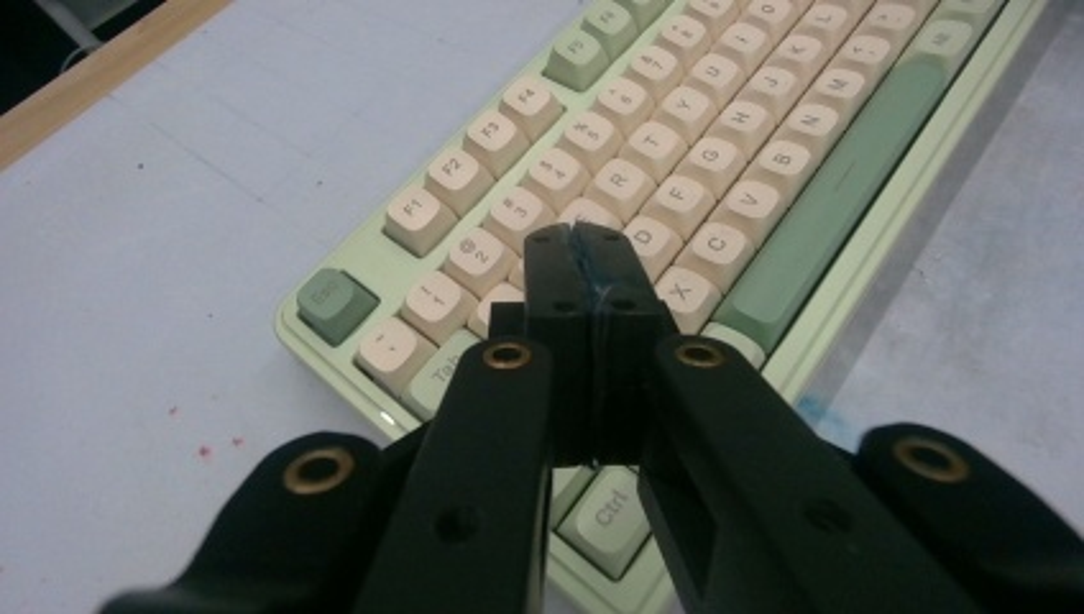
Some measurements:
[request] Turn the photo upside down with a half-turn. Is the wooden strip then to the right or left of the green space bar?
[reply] right
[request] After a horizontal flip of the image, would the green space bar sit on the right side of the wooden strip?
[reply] no
